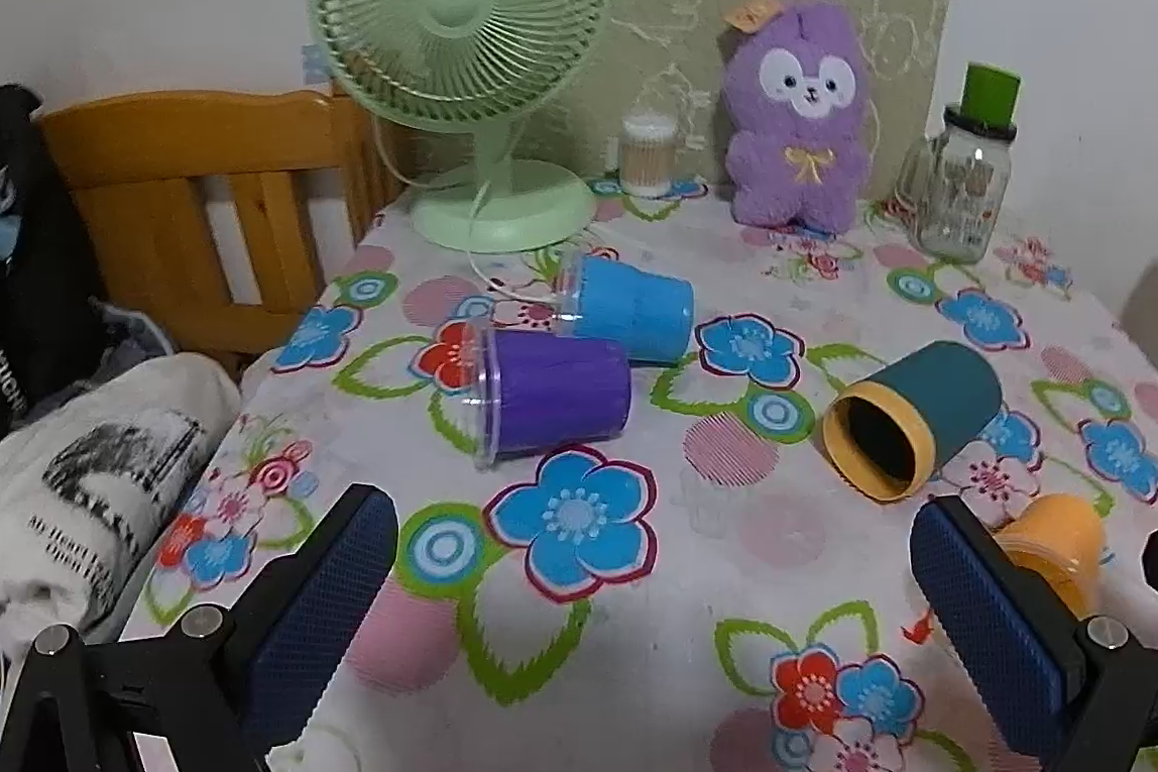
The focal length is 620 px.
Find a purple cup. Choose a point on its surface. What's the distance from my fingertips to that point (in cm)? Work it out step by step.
Where the fingertips would meet: pixel (648, 473), depth: about 13.1 cm
Purple cup: pixel (545, 390), depth: about 29.5 cm
Ahead = object depth - fingertip depth = 29.5 - 13.1 = 16.4 cm
Right of the fingertips: about -5.0 cm
Down from the fingertips: about 0.3 cm
Total distance = sqrt(ahead^2 + right^2 + down^2) = sqrt(16.4^2 + (-5.0)^2 + 0.3^2) = 17.1 cm
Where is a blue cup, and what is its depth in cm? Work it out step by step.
Location: (601, 298)
Edges: (556, 289), (691, 331)
Size in pixels = sqrt((691 - 556)^2 + (331 - 289)^2) = 141 px
Physical size: about 8.3 cm
Distance = focal length * physical size / size in pixels = 620 * 8.3 / 141 = 36.5 cm
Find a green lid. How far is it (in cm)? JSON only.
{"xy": [988, 89], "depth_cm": 45.9}
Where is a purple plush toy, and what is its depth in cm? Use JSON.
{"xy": [797, 80], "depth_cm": 51.8}
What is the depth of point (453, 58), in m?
0.375
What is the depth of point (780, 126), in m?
0.526
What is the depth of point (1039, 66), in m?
0.566
